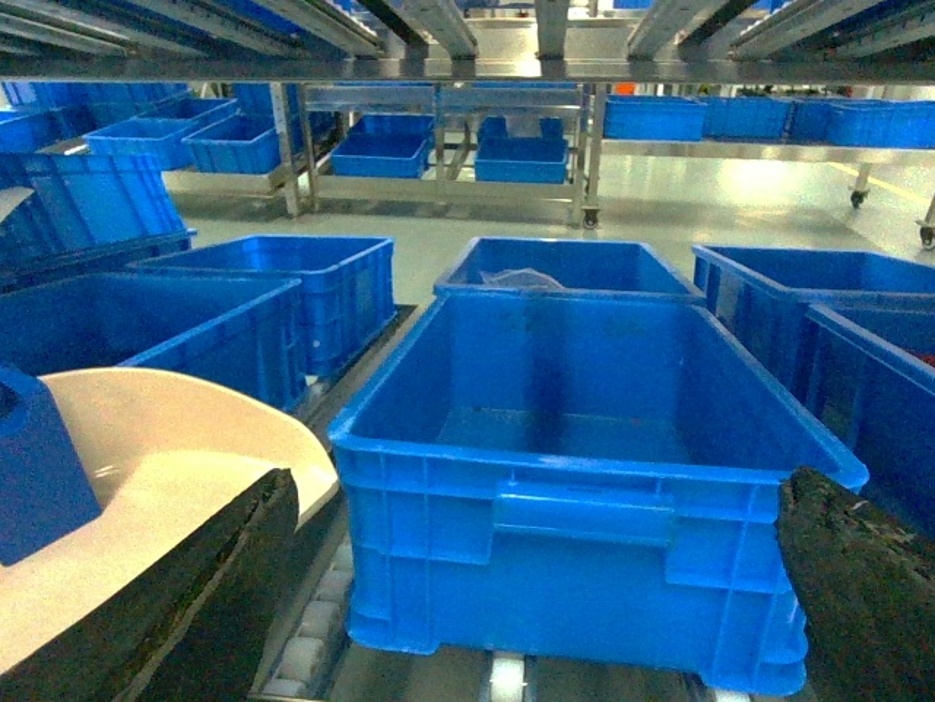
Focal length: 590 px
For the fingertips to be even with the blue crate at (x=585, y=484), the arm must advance 18.0cm.
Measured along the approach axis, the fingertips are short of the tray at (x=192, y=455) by 19.3cm.
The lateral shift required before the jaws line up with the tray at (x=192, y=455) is 18.1cm left.
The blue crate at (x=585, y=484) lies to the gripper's right.
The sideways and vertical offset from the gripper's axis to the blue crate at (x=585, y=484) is 5.0cm right and 15.7cm down.
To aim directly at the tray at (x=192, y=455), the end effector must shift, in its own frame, down.
